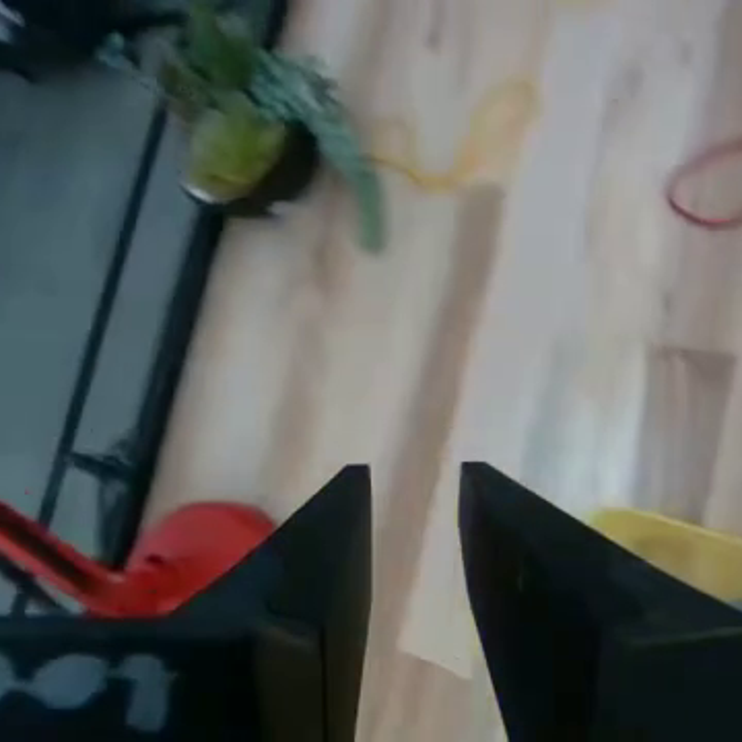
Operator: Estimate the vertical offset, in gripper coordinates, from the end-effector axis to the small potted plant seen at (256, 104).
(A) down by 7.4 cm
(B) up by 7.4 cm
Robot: B
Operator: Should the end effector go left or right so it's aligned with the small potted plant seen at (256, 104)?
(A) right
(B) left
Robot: B
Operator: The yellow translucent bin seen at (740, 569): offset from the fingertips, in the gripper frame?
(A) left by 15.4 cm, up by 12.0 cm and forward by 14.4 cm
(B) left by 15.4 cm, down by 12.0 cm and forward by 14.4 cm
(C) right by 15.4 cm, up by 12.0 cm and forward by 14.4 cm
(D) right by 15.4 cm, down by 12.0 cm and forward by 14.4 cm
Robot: D
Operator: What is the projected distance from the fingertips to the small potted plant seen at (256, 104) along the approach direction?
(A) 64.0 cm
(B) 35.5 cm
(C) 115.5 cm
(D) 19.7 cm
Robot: B
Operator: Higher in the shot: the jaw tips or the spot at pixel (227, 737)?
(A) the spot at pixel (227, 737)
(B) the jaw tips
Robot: B
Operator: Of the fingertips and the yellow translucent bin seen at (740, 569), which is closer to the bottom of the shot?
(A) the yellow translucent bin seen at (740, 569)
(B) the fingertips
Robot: A
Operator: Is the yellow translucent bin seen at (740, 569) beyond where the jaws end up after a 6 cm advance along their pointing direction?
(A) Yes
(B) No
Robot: A
